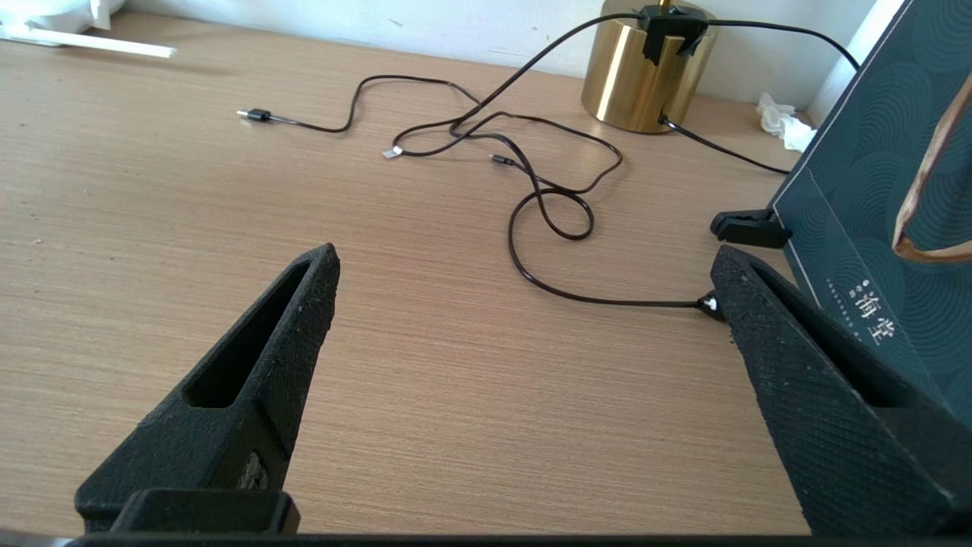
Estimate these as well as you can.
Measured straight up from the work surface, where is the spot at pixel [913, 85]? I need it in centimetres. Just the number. 15.8
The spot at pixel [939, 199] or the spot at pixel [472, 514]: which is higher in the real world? spot at pixel [939, 199]
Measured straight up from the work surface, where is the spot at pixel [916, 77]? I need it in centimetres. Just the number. 16.2
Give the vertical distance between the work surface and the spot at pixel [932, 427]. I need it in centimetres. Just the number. 21.8
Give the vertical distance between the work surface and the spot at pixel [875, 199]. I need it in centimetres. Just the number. 9.5
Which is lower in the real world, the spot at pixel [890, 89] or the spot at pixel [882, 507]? spot at pixel [890, 89]
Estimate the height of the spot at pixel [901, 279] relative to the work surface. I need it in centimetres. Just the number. 8.1
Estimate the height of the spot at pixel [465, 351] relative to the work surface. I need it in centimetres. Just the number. 0.0
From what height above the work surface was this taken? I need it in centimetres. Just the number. 27.6
